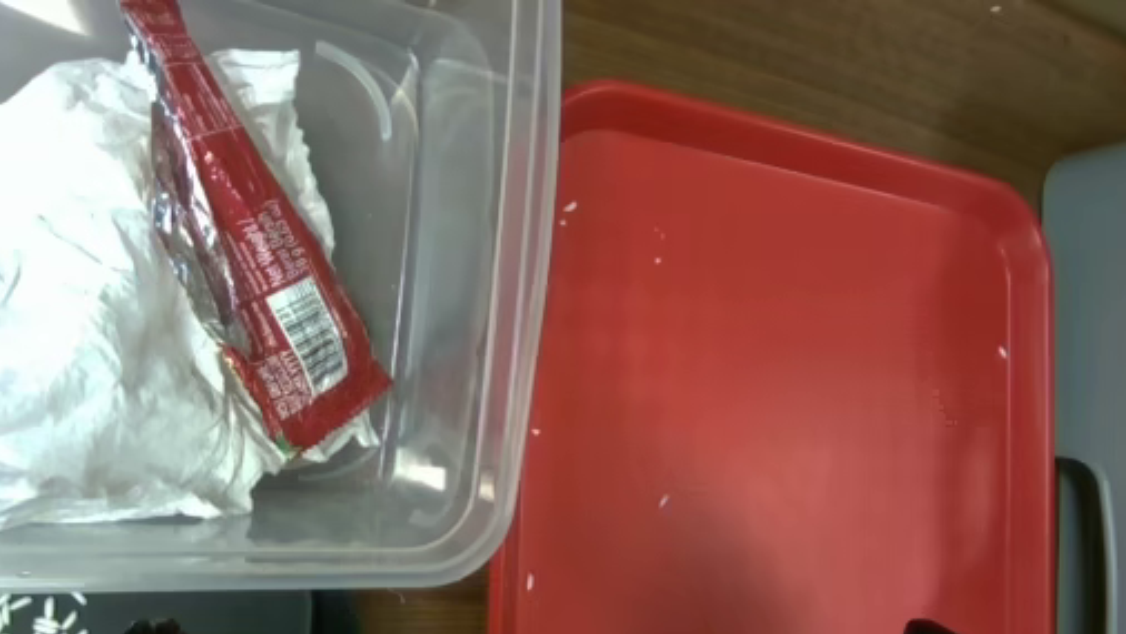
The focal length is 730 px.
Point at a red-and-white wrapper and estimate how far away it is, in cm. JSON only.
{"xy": [259, 265], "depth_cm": 19.9}
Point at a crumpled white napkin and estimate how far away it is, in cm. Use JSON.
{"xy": [16, 290], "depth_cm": 16.8}
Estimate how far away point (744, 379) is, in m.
0.31
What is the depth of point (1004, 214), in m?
0.36
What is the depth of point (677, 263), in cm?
30.0
